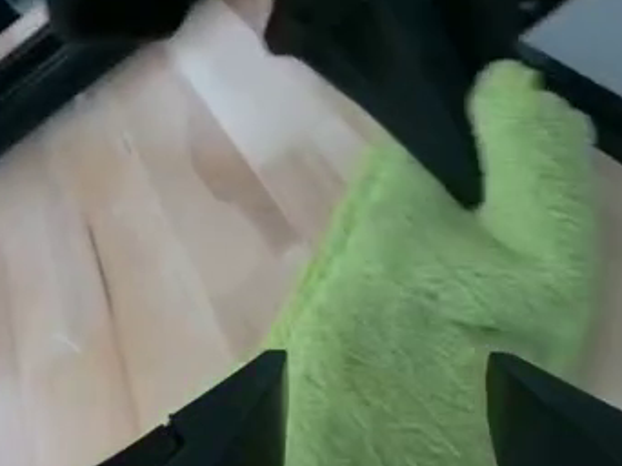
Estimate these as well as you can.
How far ahead of your fingertips is the roll at (422, 341), counting only the way the gripper faces?
Answer: 3.2 centimeters.
Give the horizontal offset in the image from the fingertips to the roll at (422, 341).
Answer: Right: 1.1 centimeters.
